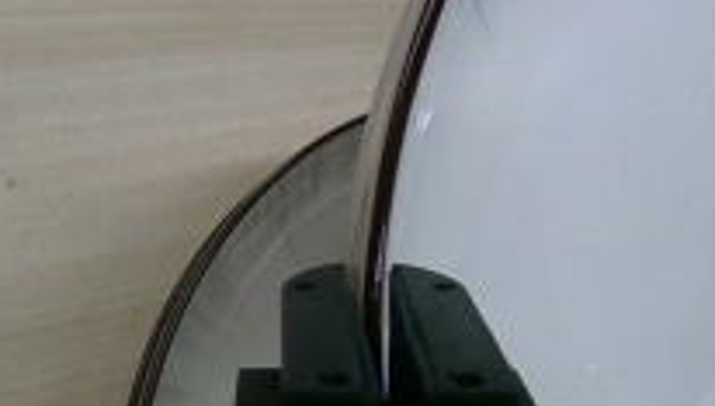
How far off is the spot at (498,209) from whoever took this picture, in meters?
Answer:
0.139 meters.
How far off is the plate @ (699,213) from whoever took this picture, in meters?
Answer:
0.173 meters.
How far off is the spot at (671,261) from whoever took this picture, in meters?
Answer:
0.170 meters.
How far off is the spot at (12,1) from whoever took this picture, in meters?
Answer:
0.178 meters.
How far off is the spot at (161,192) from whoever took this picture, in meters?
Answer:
0.186 meters.
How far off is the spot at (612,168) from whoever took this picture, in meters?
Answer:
0.157 meters.
